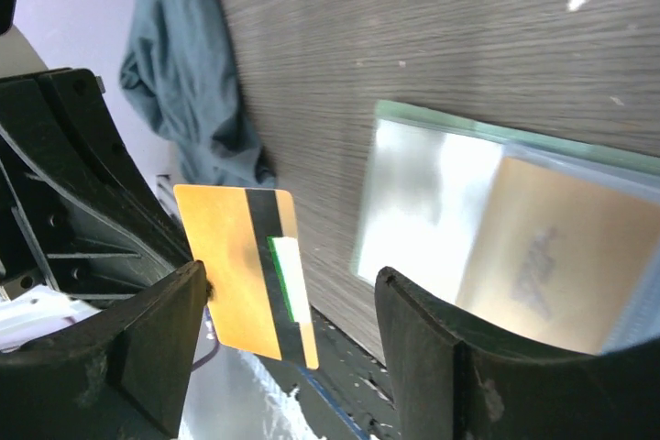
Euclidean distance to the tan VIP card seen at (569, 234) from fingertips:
10.3 centimetres.
